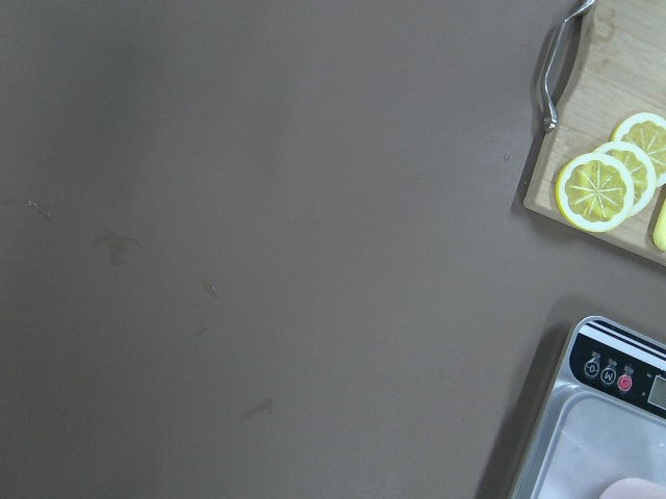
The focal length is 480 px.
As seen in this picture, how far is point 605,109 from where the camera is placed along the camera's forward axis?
36.5 cm

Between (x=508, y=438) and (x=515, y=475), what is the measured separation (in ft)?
0.085

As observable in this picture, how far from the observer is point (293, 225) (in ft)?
1.122

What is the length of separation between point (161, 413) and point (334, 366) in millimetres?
121

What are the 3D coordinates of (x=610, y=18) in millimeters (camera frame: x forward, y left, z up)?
(368, -213, 179)

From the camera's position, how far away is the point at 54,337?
31.6cm

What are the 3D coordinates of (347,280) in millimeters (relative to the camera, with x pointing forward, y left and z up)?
(346, -10, -21)

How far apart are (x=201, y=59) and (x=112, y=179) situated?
10.3cm

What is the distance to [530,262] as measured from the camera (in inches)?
14.48

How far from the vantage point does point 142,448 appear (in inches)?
12.68

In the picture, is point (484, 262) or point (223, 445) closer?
point (223, 445)

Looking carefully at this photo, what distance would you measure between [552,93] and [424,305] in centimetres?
19.2

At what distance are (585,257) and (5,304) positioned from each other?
41.4 centimetres

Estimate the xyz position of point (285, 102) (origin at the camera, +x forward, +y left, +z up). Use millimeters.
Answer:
(344, 34, 106)

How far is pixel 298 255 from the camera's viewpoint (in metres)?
0.342

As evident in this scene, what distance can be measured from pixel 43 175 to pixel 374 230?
0.226m

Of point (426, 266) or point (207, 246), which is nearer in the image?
point (207, 246)

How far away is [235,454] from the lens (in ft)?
1.086

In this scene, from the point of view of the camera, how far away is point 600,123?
1.192ft

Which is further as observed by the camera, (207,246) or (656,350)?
(656,350)

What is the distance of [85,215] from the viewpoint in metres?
0.322
